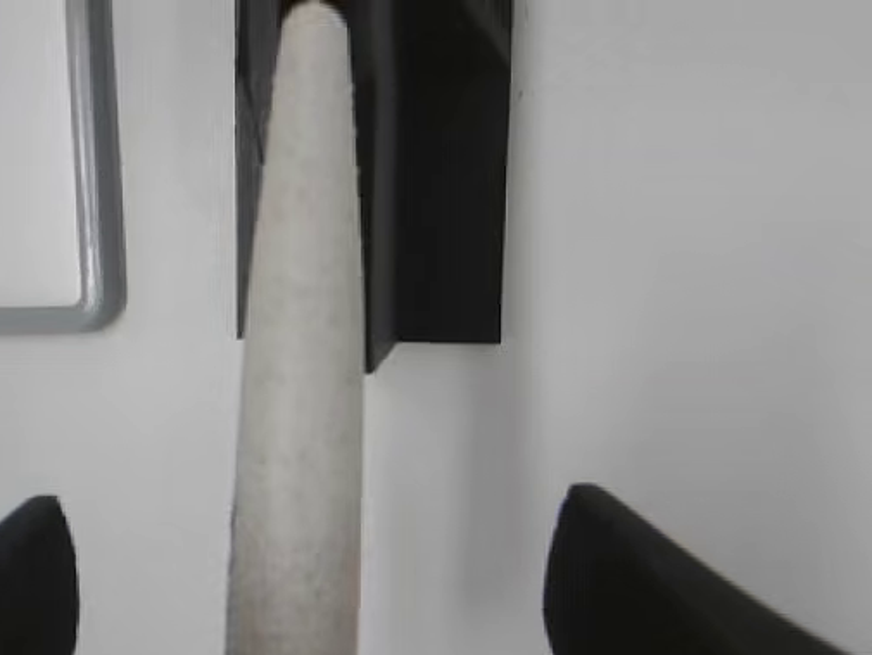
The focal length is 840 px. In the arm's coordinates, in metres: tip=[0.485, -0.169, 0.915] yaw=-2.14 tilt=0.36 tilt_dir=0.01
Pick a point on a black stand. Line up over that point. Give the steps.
Black stand: at (434, 171)
Spot straight below the gripper: (314, 561)
Error right in the picture ~ 0.010 m
Error up in the picture ~ 0.069 m
Picture right, in the arm's axes = (cos(yaw), sin(yaw)) = (cos(-2.14), sin(-2.14)) = (-0.539, -0.842)
Picture up, in the arm's axes = (-sin(yaw), cos(yaw)) = (0.842, -0.539)
Move = error right * picture right + error up * picture up = 0.010 * (-0.539, -0.842) + 0.069 * (0.842, -0.539) = (0.053, -0.046) m
Target = tip + move = (0.485, -0.169) + (0.053, -0.046) = (0.538, -0.215) m
Length of the move = sqrt(0.053**2 + (-0.046)**2) = 0.070 m
Lined up already (within 0.02 m)? 0.070 >= 0.02, so no
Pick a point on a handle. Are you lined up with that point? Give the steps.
Handle: at (292, 432)
Spot straight below the gripper: (314, 561)
Error right in the picture ~ -0.001 m
Error up in the picture ~ 0.021 m
Picture right, in the arm's axes = (cos(yaw), sin(yaw)) = (cos(-2.14), sin(-2.14)) = (-0.539, -0.842)
Picture up, in the arm's axes = (-sin(yaw), cos(yaw)) = (0.842, -0.539)
Move = error right * picture right + error up * picture up = -0.001 * (-0.539, -0.842) + 0.021 * (0.842, -0.539) = (0.018, -0.010) m
Target = tip + move = (0.485, -0.169) + (0.018, -0.010) = (0.503, -0.179) m
Length of the move = sqrt(0.018**2 + (-0.010)**2) = 0.021 m
Lined up (within 0.02 m)? 0.021 >= 0.02, so no
